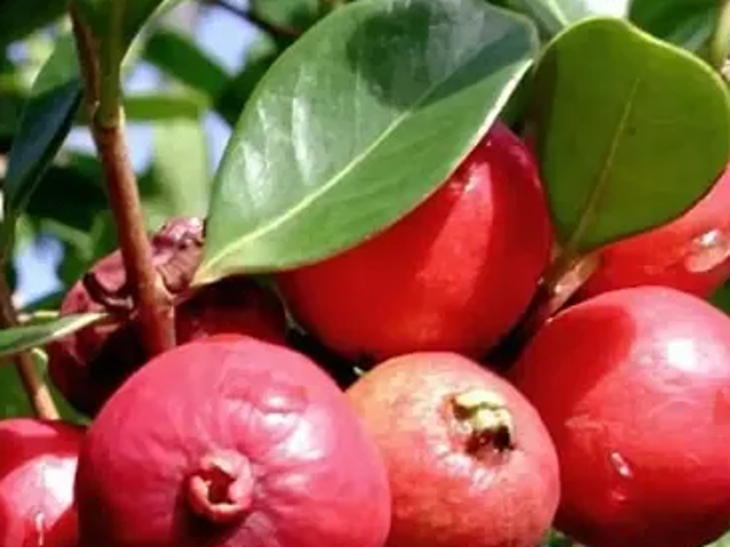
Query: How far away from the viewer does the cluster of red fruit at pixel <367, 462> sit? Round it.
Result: 27cm
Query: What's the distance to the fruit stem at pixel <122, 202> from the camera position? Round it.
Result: 28cm
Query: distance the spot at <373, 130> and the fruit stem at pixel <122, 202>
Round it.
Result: 3cm
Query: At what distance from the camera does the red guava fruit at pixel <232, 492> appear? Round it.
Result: 26cm
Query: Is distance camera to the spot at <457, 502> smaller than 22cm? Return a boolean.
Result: false
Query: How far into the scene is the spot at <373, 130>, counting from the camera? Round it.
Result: 30cm
